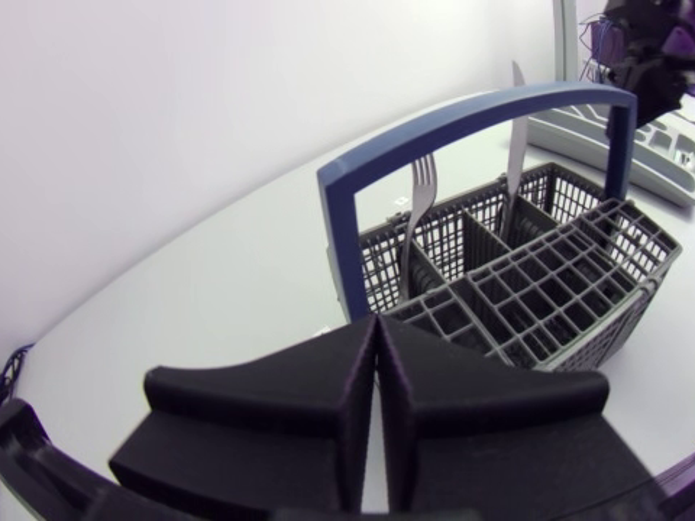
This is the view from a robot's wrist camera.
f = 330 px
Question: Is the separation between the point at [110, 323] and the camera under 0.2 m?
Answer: no

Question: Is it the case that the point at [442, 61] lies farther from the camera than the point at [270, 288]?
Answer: yes

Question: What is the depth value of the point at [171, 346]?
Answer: around 0.356 m

